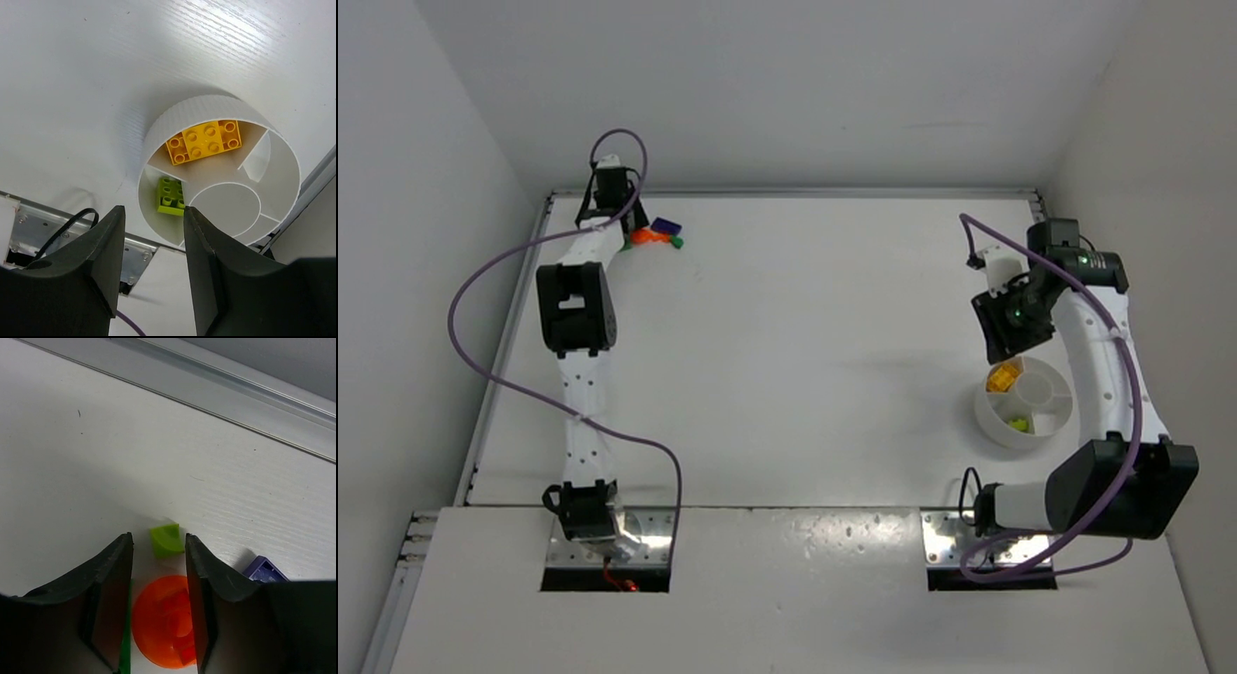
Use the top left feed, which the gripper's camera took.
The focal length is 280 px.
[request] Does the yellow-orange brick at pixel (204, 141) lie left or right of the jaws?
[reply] Right
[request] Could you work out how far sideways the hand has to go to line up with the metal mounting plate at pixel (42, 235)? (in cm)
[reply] Left: 15.7 centimetres
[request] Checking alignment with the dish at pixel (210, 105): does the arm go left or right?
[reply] Right
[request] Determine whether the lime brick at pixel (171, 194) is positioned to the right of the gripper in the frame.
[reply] Yep
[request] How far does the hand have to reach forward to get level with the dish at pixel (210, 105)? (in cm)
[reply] About 12.1 centimetres
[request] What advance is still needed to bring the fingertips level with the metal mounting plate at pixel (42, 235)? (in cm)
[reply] About 10.2 centimetres
